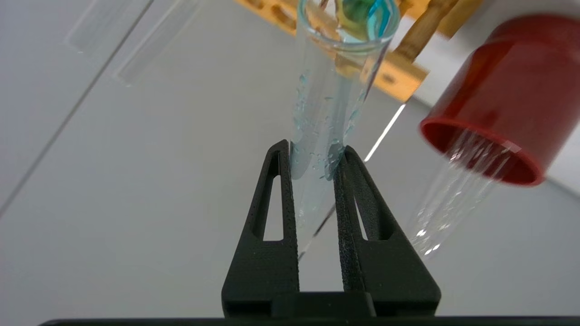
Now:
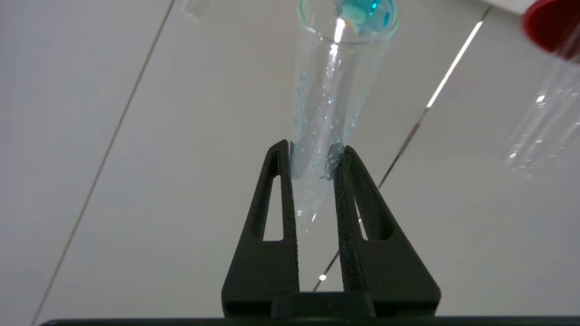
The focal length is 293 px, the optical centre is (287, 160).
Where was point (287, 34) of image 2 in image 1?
[234, 90]
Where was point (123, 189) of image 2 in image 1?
[34, 227]
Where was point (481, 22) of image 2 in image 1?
[404, 105]
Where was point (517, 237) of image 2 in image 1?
hidden
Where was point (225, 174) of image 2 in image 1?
[155, 220]
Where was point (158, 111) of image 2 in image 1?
[91, 146]
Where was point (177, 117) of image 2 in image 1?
[111, 155]
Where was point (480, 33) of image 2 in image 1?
[402, 115]
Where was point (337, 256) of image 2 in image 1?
hidden
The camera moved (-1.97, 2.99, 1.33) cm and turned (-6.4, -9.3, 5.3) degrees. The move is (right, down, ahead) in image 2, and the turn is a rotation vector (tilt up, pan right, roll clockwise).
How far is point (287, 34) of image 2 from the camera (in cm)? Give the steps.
In image 1: (234, 90)
Lens distortion: small
Corrected for the turn = (234, 90) rotated by (6.4, 9.3, -5.3) degrees = (273, 59)
Parallax in y = 59 − 34 = 25 px
Pixels from centre = 59 − 160 = -101 px
Depth = (focal length × move down − pixels from centre × move ahead) ÷ parallax = (293 × 2.99 − (-101) × 1.33) ÷ 25 = (876.07 − (-134.33)) ÷ 25 = 1010.4 ÷ 25 = 40.4 cm
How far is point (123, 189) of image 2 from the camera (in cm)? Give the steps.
In image 1: (34, 227)
Lens distortion: small
Corrected for the turn = (34, 227) rotated by (6.4, 9.3, -5.3) degrees = (116, 206)
Parallax in y = 206 − 189 = 17 px
Pixels from centre = 206 − 160 = 46 px
Depth = (focal length × move down − pixels from centre × move ahead) ÷ parallax = (293 × 2.99 − 46 × 1.33) ÷ 17 = (876.07 − 61.18) ÷ 17 = 814.89 ÷ 17 = 47.9 cm
